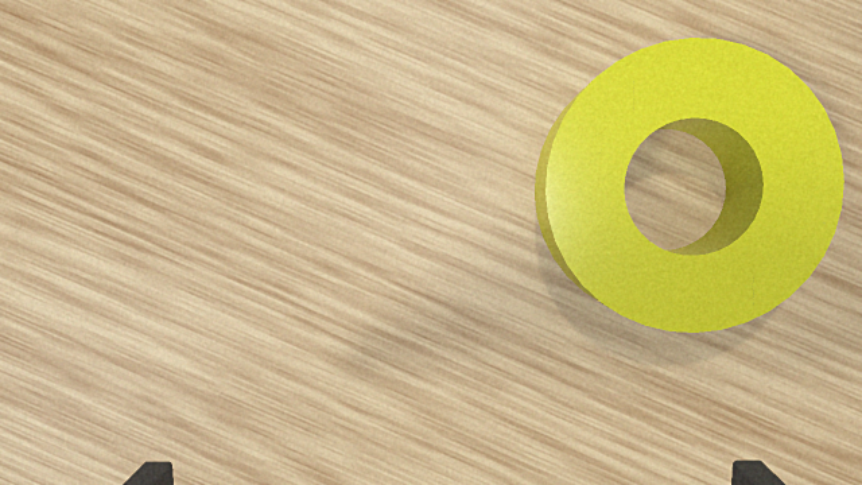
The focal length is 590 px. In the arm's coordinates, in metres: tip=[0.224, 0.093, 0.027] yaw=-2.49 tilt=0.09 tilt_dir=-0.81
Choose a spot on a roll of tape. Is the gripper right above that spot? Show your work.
Roll of tape: pixel (756, 160)
Going straight down, the gripper lands at: (450, 406)
Error right in the image: about 0.073 m
Error up in the image: about 0.064 m
Image right, in the arm's axes = (cos(yaw), sin(yaw)) = (cos(-2.49), sin(-2.49)) = (-0.795, -0.606)
Image up, in the arm's axes = (-sin(yaw), cos(yaw)) = (0.606, -0.795)
Move = error right * image right + error up * image up = 0.073 * (-0.795, -0.606) + 0.064 * (0.606, -0.795) = (-0.019, -0.095) m
Goal = tip + move = (0.224, 0.093) + (-0.019, -0.095) = (0.205, -0.002) m
Distance to move = sqrt((-0.019)^2 + (-0.095)^2) = 0.097 m
Lined up (within 0.02 m)? 0.097 >= 0.02, so no
